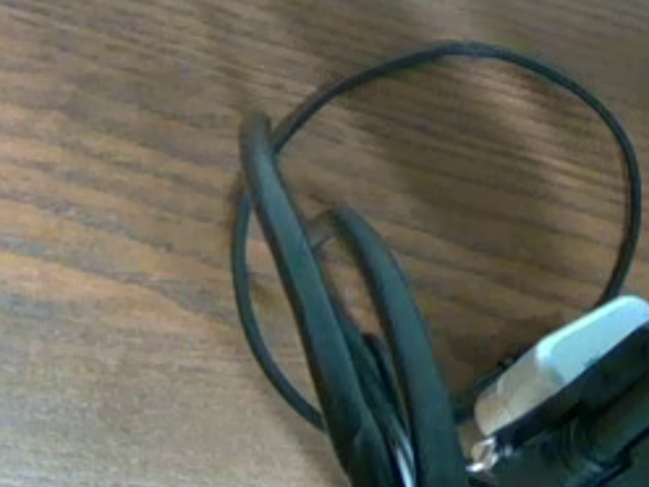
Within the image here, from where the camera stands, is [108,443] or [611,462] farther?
[108,443]

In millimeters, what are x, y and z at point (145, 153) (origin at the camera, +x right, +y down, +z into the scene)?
(-61, -30, 311)

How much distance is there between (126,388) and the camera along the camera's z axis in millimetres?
295

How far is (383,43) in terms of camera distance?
1.121 feet

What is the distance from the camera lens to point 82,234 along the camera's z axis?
0.987 ft

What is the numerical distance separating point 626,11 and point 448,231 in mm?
136

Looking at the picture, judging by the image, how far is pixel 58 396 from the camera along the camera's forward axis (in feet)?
0.950

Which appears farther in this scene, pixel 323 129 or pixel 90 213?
pixel 323 129

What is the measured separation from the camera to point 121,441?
292 mm

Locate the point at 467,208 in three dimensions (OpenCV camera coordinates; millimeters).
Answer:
(57, -14, 338)

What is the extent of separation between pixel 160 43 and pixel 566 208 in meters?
0.170

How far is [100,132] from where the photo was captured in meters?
0.308

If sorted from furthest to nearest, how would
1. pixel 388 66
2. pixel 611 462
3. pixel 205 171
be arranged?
1. pixel 388 66
2. pixel 205 171
3. pixel 611 462

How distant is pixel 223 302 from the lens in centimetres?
30.8

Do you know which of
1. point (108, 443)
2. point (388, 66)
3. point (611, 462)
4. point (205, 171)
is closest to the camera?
point (611, 462)

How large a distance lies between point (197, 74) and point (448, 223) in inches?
4.25

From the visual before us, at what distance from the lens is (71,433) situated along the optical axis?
0.947ft

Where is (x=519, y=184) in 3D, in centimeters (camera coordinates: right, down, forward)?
(8.0, -2.4, 34.6)

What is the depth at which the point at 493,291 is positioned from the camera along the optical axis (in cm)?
33.5

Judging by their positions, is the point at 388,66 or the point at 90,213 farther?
the point at 388,66

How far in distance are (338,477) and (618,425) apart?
188 mm

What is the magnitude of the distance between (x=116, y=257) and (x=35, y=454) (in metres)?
0.070

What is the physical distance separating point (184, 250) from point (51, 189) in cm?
4.7
